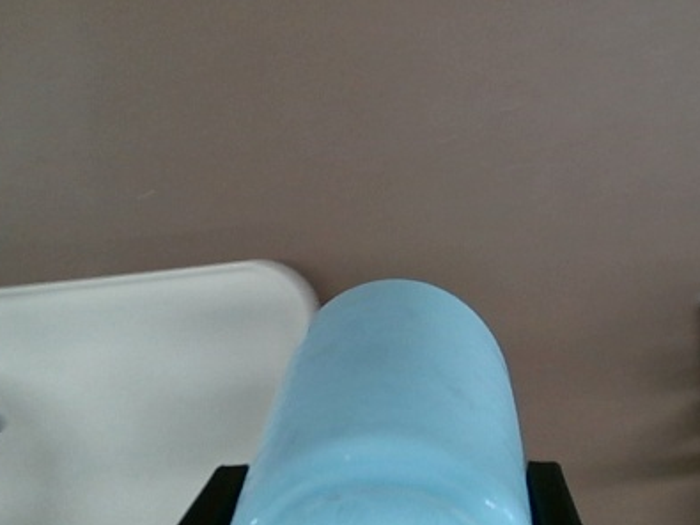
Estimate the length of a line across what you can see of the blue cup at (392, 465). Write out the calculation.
Physical size ≈ 5.7 cm
Edges: (250, 465), (525, 465)
Size in pixels = 525 - 250 = 275 px
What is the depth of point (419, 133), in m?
0.385
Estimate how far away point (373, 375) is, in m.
0.157
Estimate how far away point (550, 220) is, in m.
0.392
